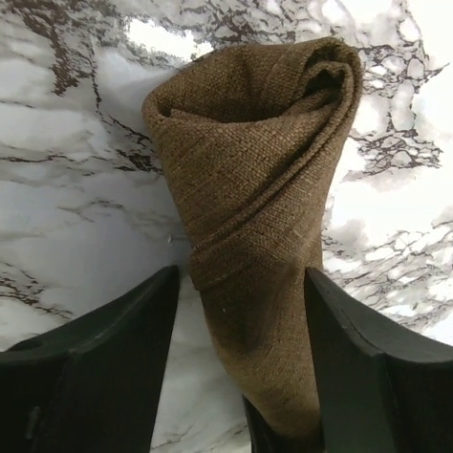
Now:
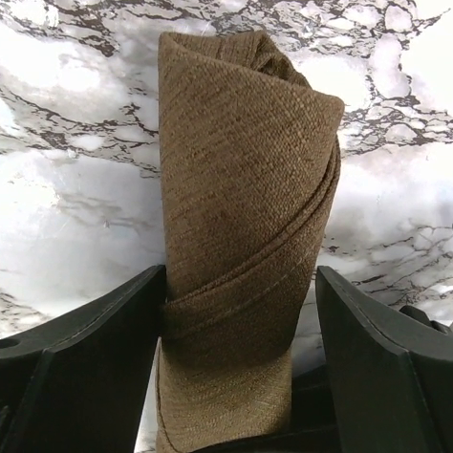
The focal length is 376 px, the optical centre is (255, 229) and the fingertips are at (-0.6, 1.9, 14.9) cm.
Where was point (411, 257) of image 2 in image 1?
[390, 256]
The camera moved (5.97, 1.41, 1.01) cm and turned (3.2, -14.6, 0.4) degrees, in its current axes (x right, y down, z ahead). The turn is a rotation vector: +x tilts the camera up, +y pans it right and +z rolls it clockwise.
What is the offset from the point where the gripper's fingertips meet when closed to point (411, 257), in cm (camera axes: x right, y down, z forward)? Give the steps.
Match in image 1: (390, 256)
Lens distortion: small
With the camera's turn undone = (390, 256) rotated by (-3.2, 14.6, -0.4) degrees = (514, 281)
Disparity in x = 514 - 411 = 103 px
Pixels from centre = 514 - 255 = 259 px
Depth = (focal length * move right - pixels from centre * move ahead) / disparity = (376 * 5.97 - 259 * 1.01) / 103 = (2244.72 - 261.59) / 103 = 1983.13 / 103 = 19.3 cm
Right of the camera = (x - centre x) * depth / focal length = (411 - 255) * 19.3 / 376 = 8.0 cm
Down from the camera = (y - centre y) * depth / focal length = (257 - 229) * 19.3 / 376 = 1.4 cm
From the fingertips = (right, down, depth) - fingertips = (8.0, 1.4, 19.3) - (-0.6, 1.9, 14.9) = (8.6, -0.5, 4.4) cm
Would closing now pinch that exact spot? no
